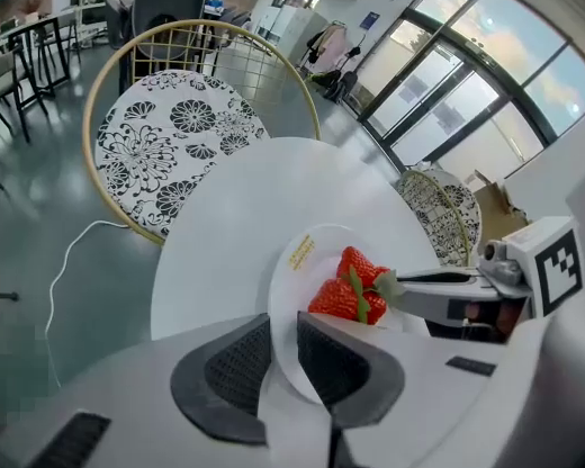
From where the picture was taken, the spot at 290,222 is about 6 in away.
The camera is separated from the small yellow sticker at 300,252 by 6 in.
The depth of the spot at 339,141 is 93 in.
